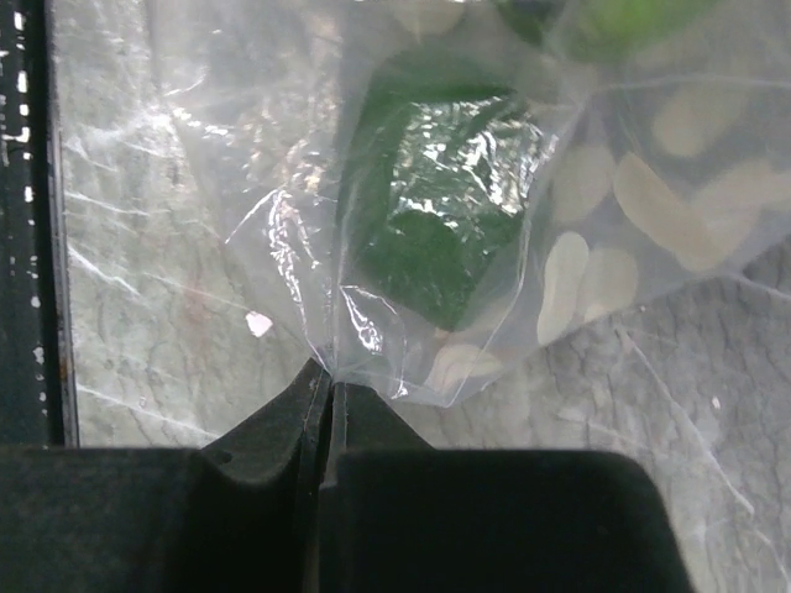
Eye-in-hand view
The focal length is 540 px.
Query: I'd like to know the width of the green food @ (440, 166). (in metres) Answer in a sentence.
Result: To grasp the green food @ (440, 166), the gripper must open about 0.065 m.
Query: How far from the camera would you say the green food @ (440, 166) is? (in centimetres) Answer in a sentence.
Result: In camera coordinates, the green food @ (440, 166) has a depth of 18.4 cm.
